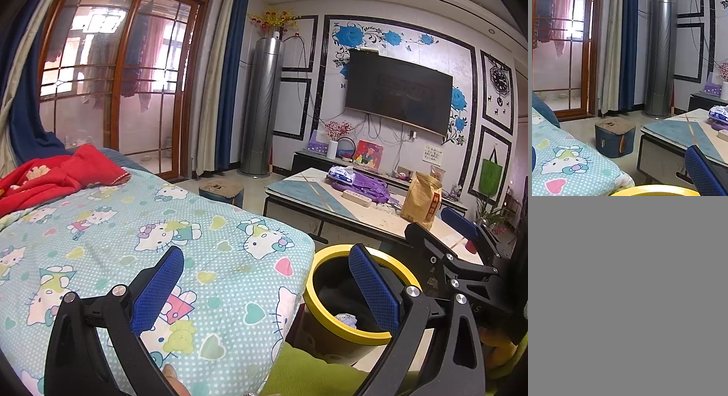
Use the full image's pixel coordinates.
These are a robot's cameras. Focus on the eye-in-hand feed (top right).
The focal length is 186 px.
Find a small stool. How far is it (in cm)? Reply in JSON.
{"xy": [615, 138], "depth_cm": 137.1}
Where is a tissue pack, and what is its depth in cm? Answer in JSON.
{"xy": [722, 114], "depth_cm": 91.9}
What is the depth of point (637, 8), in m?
2.359
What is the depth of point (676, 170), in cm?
78.0
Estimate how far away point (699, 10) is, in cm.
212.4
